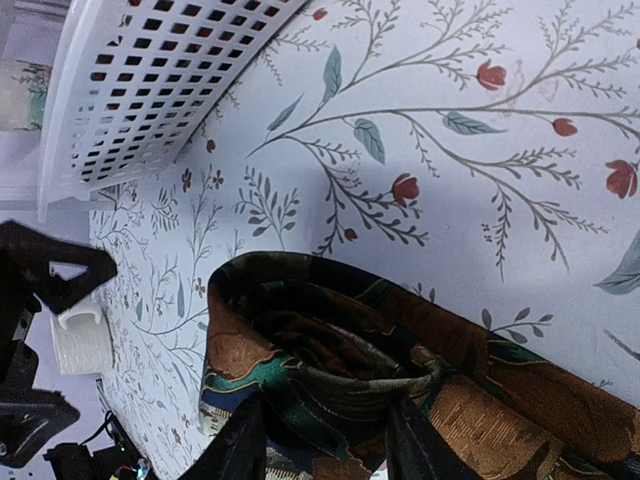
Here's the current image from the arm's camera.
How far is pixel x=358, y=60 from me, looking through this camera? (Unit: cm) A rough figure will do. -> Approximately 14 centimeters.
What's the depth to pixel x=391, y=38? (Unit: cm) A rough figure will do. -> Approximately 12 centimeters.
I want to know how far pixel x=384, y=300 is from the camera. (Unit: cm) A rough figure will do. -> Approximately 13 centimeters.
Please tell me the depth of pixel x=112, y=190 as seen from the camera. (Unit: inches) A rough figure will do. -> Approximately 15 inches.
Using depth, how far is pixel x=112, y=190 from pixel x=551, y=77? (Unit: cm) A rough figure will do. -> Approximately 46 centimeters.
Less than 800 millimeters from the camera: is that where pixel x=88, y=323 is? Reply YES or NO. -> YES.
